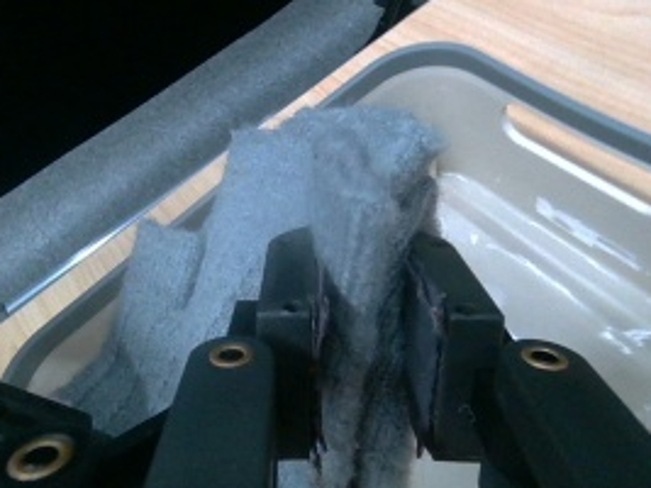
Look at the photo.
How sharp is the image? Somewhat soft and low resolution
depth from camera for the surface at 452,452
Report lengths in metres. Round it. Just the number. 0.08
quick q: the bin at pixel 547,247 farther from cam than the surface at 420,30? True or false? false
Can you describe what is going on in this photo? A black two-jawed gripper has a fold of fuzzy blue-grey cloth between its jaws. The cloth is in a pale plastic bin with a darker grey rim, which sits on a light wood-grain surface. A long grey fabric-like item with a shiny edge lies to the left, beside a very dark area.
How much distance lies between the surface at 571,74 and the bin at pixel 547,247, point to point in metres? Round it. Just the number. 0.14
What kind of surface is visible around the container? A light wood-grain surface
